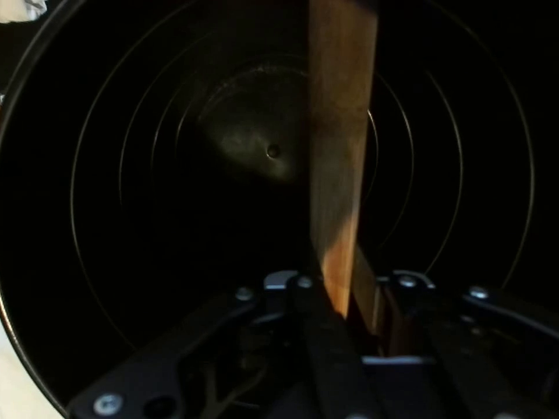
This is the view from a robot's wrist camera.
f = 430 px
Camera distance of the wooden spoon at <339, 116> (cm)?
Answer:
Approximately 14.5 cm.
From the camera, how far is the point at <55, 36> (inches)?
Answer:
Estimated at 5.4 in.
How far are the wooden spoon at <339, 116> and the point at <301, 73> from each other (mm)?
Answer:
My estimate is 287 mm.
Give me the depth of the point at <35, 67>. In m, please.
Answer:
Its depth is about 0.142 m.
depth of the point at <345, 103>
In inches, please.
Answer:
That's 5.6 in.
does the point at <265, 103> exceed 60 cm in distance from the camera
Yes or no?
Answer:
no
